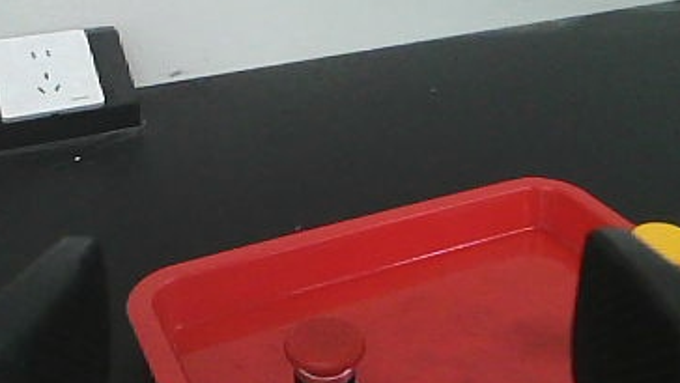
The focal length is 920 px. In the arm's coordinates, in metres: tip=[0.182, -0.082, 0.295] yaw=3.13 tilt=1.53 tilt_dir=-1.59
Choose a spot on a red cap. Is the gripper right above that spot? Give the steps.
Red cap: at (324, 346)
Spot straight below the gripper: below the picture
Error right in the picture ≈ -0.002 m
Error up in the picture ≈ 0.244 m
Picture right, in the arm's axes = (cos(yaw), sin(yaw)) = (cos(3.13), sin(3.13)) = (-1.000, 0.012)
Picture up, in the arm's axes = (-sin(yaw), cos(yaw)) = (-0.012, -1.000)
Move = error right * picture right + error up * picture up = -0.002 * (-1.000, 0.012) + 0.244 * (-0.012, -1.000) = (-0.001, -0.244) m
New position = tip + move = (0.182, -0.082) + (-0.001, -0.244) = (0.181, -0.326) m
Length of the move = sqrt((-0.001)^2 + (-0.244)^2) = 0.244 m
Lined up (within 0.02 m)? 0.244 >= 0.02, so no
